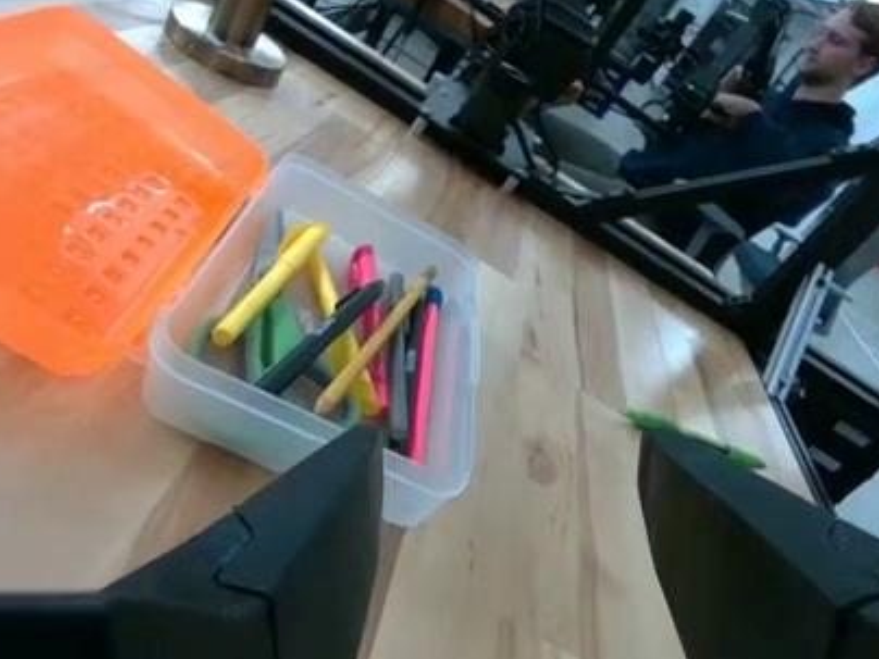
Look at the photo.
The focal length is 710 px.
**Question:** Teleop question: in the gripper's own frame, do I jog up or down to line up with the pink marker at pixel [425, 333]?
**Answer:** Down.

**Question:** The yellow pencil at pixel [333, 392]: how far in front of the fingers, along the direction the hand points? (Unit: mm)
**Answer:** ~178 millimeters.

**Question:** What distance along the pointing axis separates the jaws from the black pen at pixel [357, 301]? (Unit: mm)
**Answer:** ~248 millimeters.

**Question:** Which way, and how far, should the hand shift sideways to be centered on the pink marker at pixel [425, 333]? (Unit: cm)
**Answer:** 3 centimeters to the left.

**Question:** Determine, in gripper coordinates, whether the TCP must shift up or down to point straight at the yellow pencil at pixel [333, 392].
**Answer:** Down.

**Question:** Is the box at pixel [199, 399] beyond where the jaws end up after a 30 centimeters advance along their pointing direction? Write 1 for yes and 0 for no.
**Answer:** 0

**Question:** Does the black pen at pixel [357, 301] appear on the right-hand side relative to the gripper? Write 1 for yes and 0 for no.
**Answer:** 0

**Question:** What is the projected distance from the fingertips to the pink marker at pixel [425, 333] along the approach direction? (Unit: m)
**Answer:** ~0.27 meters.

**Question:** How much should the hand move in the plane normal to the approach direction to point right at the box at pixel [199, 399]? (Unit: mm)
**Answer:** 101 millimeters to the left; 48 millimeters down.

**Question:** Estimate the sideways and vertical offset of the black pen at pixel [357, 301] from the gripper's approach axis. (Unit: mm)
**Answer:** 62 millimeters to the left; 48 millimeters down.

